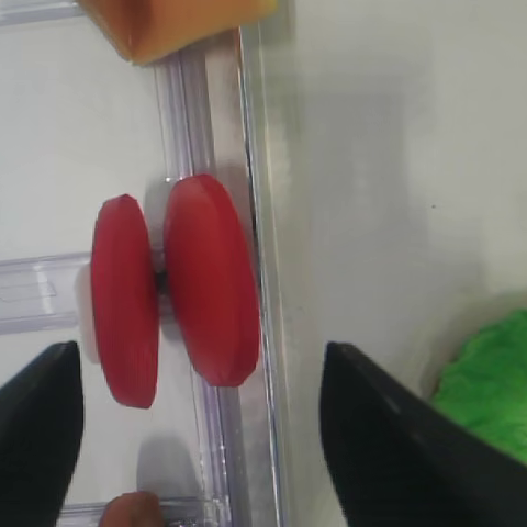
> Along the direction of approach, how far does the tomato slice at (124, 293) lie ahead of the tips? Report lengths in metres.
0.056
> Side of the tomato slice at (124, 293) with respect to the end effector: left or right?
left
